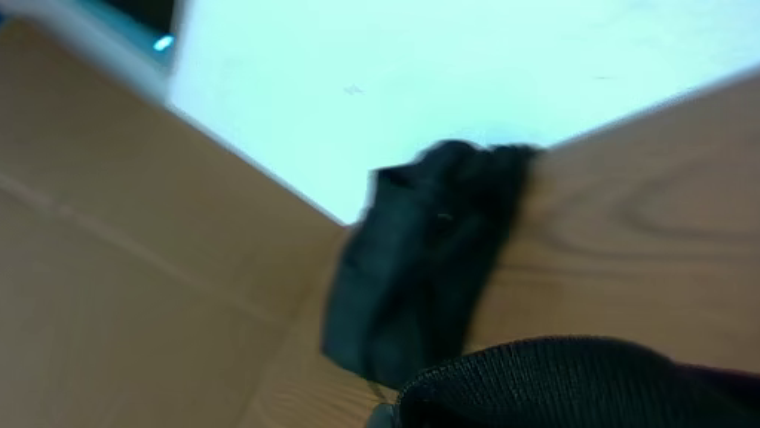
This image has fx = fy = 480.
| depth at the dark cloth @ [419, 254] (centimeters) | 40.1 |
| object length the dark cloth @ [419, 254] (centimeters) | 25.0 |
